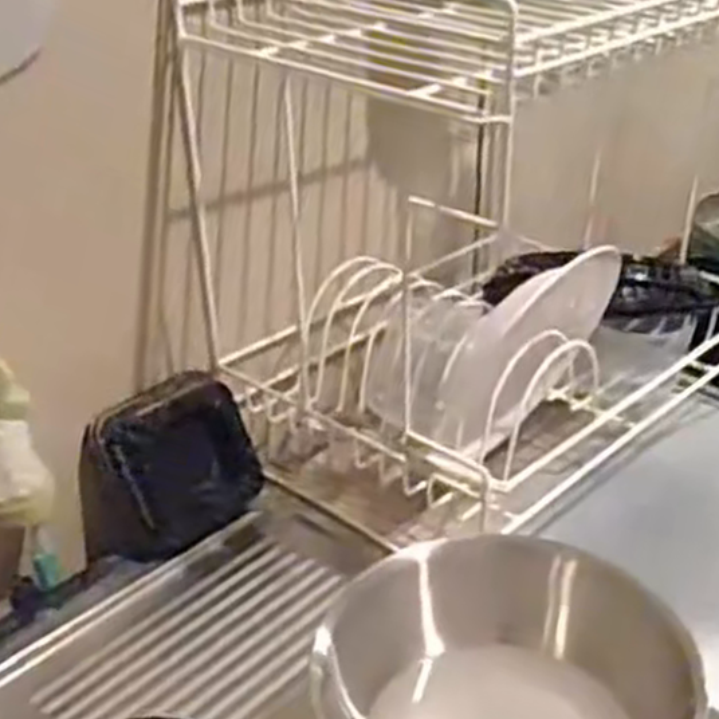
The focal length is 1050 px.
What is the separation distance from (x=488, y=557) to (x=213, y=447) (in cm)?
31.0

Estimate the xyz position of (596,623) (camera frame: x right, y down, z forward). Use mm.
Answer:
(144, 161, 618)

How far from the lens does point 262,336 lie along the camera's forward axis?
37.71 inches

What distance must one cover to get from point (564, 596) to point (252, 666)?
0.867ft

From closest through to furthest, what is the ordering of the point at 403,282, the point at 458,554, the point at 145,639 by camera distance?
the point at 458,554
the point at 145,639
the point at 403,282

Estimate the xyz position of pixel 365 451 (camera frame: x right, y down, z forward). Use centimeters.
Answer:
(0.5, 7.8, 86.9)

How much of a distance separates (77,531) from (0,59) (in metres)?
0.368

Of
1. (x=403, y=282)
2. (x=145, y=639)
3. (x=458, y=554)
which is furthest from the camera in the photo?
(x=403, y=282)

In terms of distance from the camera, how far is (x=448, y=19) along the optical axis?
86.3 centimetres

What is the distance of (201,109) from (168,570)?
359 millimetres

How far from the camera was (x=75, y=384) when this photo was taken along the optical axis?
0.844 metres

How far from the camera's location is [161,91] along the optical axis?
2.628 feet

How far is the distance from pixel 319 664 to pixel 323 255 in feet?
1.483

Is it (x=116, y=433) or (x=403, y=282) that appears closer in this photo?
(x=116, y=433)

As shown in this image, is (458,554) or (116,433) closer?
(458,554)

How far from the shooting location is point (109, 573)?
84.4cm

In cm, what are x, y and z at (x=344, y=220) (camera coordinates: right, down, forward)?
(-1.3, -12.4, 99.3)

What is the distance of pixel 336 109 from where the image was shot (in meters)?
0.940

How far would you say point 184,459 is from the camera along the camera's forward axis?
2.829ft

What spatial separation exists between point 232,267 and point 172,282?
6.5 centimetres

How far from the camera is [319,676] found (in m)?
0.627

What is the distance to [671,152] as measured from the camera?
157.7 centimetres
